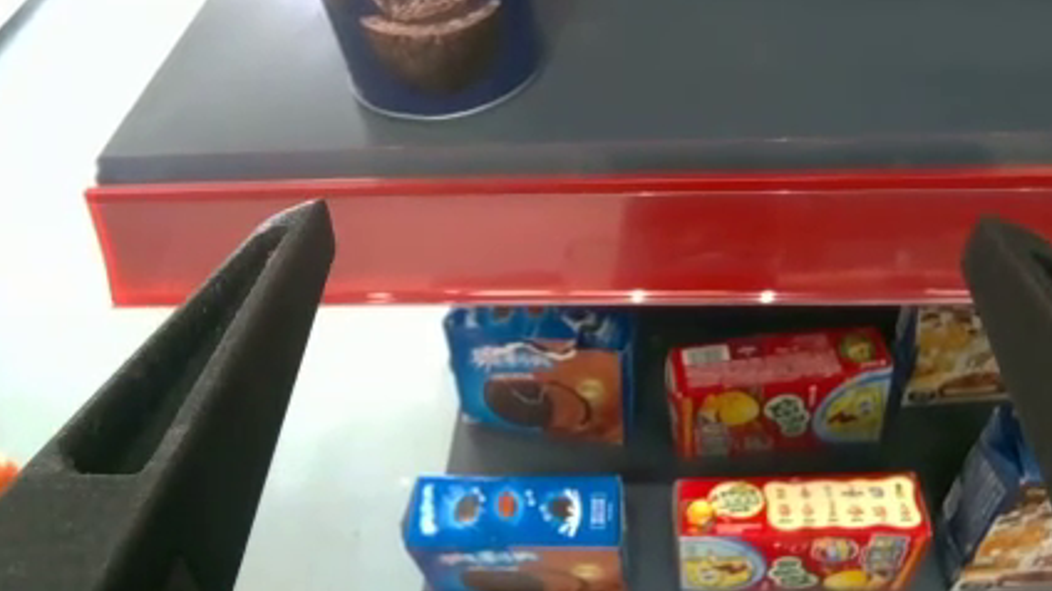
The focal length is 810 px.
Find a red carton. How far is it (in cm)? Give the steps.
Pixel: (827, 532)
Endpoints: (679, 538), (929, 530)
Apparent size = √((929 - 679)² + (538 - 530)²) = 250 px
Physical size ≈ 14.7 cm
Distance from the camera = focal length · physical size / apparent size = 810 · 14.7 / 250 = 47.6 cm
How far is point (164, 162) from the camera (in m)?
0.25
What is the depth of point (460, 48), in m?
0.24
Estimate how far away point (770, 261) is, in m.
0.24
